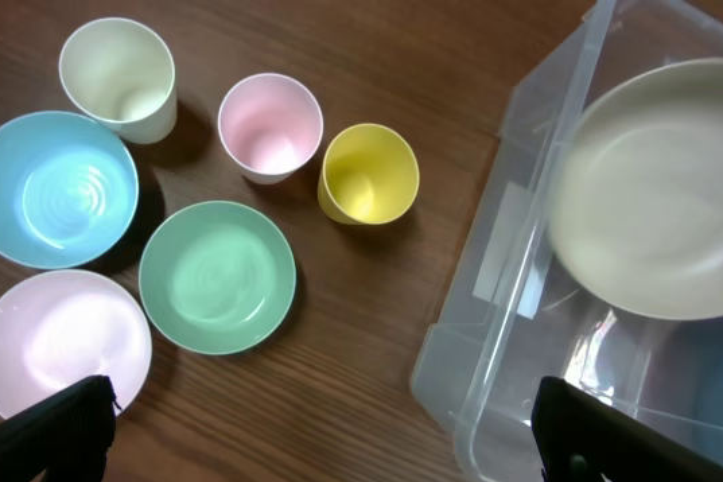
which direction does the light blue bowl at 51,174 need to be dragged to reach the container at 524,329, right or left? right
On which side of the pink bowl at 63,331 does the gripper appear in the picture, right or left? right
Would going 30 centimeters forward leave the gripper's fingertips short of the pink bowl at 63,331? No.
If the robot picked up the pink bowl at 63,331, which way would it have to carry it in the image to reach the light blue bowl at 51,174, down or up? up
To put the light blue bowl at 51,174 at the container at 524,329, which way in the frame must it move? Answer with up or down. down
